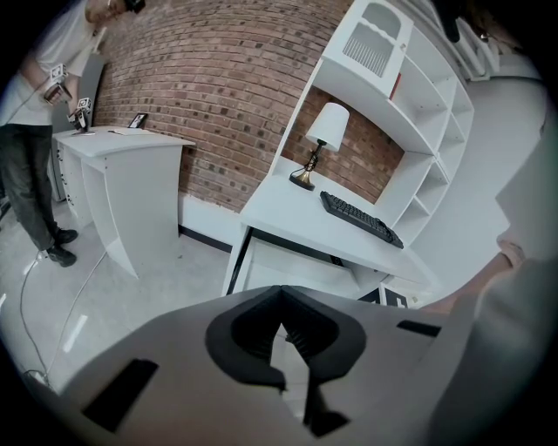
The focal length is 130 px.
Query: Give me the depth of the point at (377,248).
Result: I'd estimate 32.0 centimeters.
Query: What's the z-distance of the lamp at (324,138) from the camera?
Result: Approximately 44.2 centimeters.
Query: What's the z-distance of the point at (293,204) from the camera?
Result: It's about 32.9 centimeters away.
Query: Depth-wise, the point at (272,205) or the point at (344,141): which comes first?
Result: Closer: the point at (272,205)
